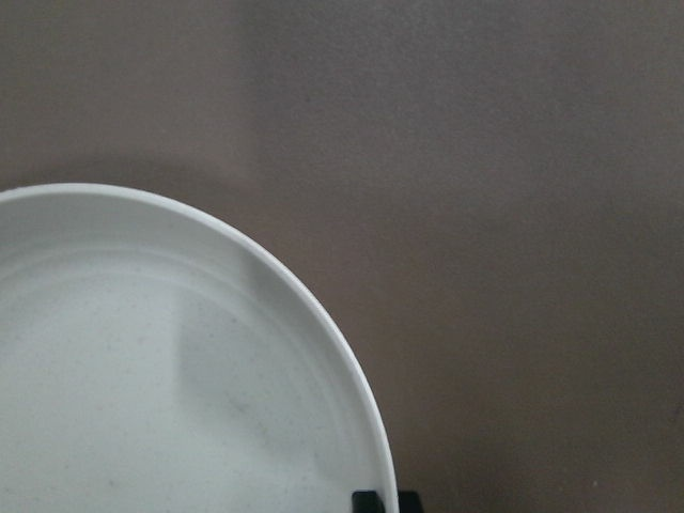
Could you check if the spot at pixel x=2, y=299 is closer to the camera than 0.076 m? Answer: No.
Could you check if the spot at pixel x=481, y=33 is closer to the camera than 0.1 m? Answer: No.
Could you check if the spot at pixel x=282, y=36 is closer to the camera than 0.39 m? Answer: Yes.
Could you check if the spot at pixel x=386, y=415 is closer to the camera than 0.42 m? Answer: Yes.
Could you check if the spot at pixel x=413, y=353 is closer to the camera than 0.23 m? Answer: Yes.
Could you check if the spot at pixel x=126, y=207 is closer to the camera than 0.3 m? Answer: Yes.
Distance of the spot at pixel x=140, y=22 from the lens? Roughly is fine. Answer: 0.17 m.
